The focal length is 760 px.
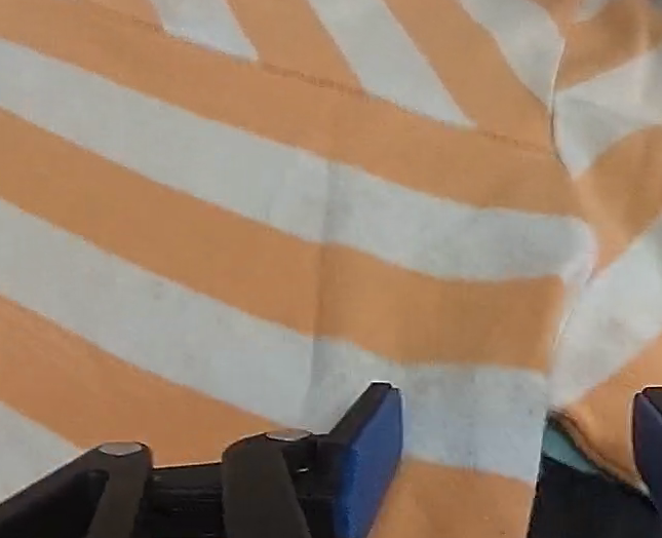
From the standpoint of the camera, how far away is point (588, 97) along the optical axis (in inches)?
8.34

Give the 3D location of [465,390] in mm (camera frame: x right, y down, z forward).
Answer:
(29, 27, 165)

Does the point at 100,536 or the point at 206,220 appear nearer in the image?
the point at 100,536

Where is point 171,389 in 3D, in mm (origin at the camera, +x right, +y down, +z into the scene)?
(-35, 26, 165)

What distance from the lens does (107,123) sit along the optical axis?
0.196 m

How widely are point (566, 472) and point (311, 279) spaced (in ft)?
0.237

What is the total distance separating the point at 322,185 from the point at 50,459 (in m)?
0.092

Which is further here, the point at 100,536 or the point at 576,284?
the point at 576,284

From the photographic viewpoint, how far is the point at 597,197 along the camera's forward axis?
0.194 meters

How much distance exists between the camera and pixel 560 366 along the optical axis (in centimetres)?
17.0

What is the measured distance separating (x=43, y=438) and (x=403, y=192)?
0.105m

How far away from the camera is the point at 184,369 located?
167 mm

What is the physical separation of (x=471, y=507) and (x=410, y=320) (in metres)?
0.045

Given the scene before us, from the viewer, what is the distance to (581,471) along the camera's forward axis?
0.528 ft

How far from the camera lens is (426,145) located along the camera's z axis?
198 mm

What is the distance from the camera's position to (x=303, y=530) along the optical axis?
0.078 meters

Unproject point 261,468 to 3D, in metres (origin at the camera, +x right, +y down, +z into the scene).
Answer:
(-0.009, 0.025, 0.094)

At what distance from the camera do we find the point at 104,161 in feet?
0.623

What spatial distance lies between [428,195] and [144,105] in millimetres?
80

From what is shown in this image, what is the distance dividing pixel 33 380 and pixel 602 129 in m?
0.163
